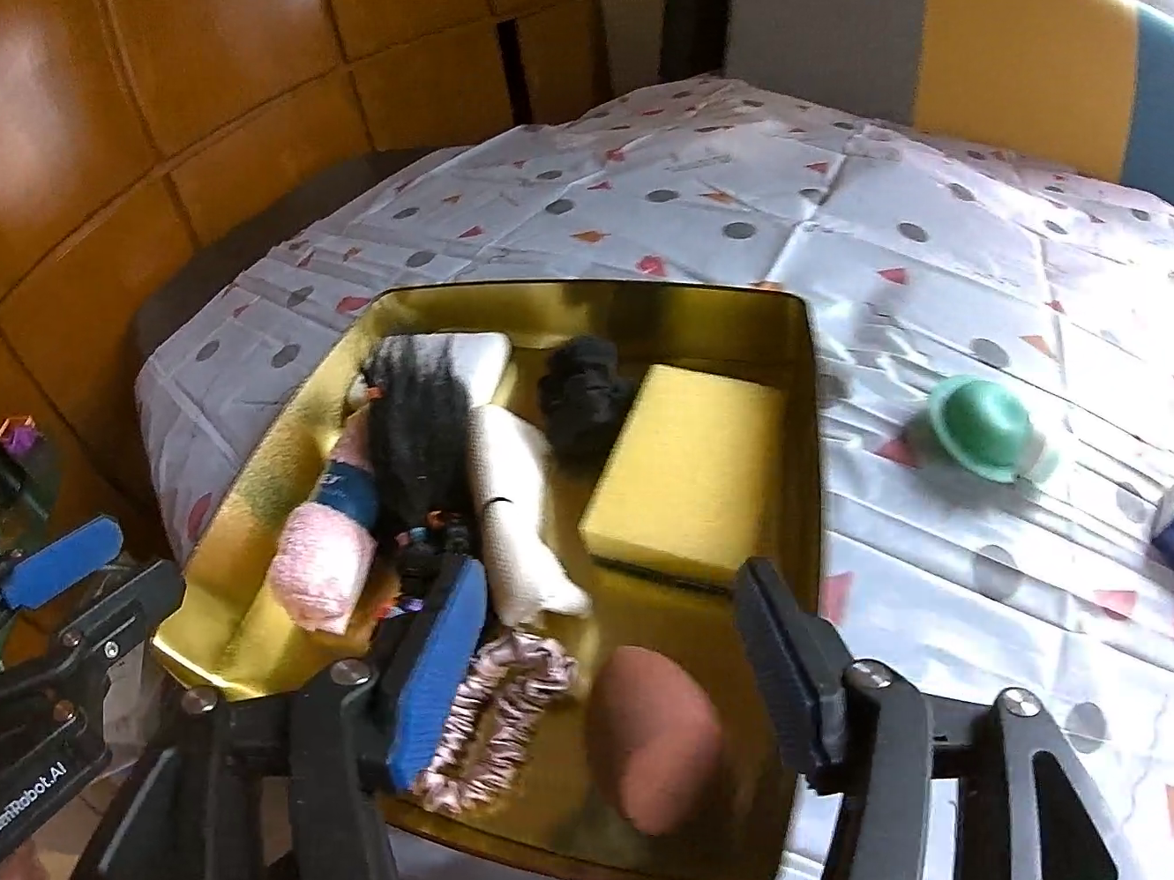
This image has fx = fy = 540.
To make the yellow sponge bump the green lid by a sideways shove, should the shove go rightward or leftward, as the camera sees it?
Rightward
If the green lid were pushed sideways until it fit snugly against the black scrunchie, which way would it travel in the photo, right or left?
Left
